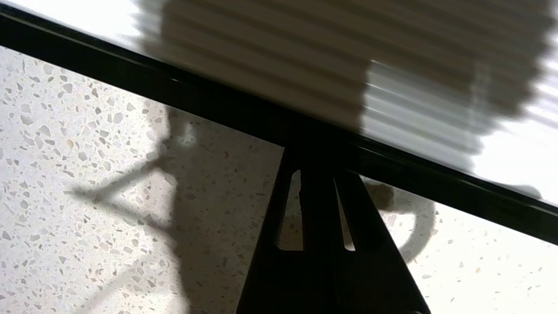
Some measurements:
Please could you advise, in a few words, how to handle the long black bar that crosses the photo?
Grip gently and avoid twisting it.
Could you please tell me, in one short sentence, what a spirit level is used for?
A spirit level is used to check whether a surface is perfectly horizontal or vertical.
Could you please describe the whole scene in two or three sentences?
A pale, speckled surface fills much of the view, with dark shadows falling across it. A black bar runs diagonally across the photo, with a brightly lit, ribbed white area above it. A dark, tapering gripper-like shape reaches up from the bottom edge towards the bar.
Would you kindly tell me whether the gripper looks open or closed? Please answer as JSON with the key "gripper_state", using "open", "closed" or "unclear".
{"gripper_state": "unclear"}
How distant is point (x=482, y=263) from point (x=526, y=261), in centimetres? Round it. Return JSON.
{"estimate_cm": 2}
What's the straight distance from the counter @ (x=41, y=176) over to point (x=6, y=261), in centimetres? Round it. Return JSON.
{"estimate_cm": 6}
